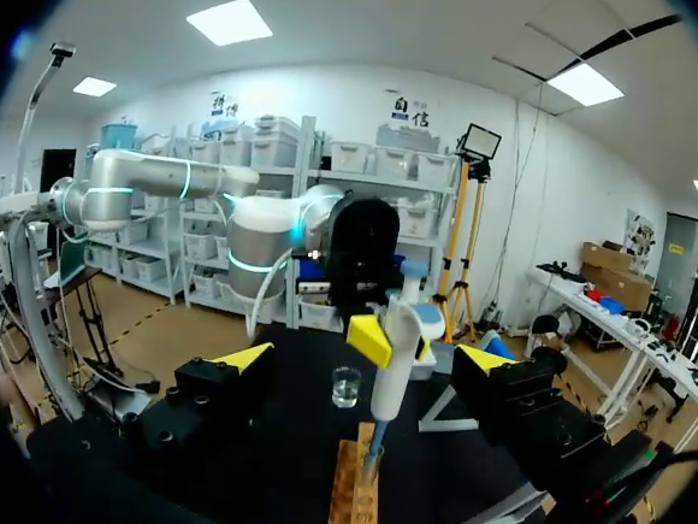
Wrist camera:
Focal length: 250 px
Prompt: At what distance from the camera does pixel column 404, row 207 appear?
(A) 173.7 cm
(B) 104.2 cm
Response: A

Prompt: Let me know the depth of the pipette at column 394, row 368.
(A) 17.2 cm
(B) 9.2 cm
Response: A

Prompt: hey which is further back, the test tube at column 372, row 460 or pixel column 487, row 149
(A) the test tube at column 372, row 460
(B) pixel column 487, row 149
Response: B

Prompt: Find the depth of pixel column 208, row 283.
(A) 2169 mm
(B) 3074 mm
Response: A

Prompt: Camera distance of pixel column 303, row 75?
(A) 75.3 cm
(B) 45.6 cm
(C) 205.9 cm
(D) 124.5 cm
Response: C

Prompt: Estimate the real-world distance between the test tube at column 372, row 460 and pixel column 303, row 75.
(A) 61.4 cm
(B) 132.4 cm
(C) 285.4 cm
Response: C

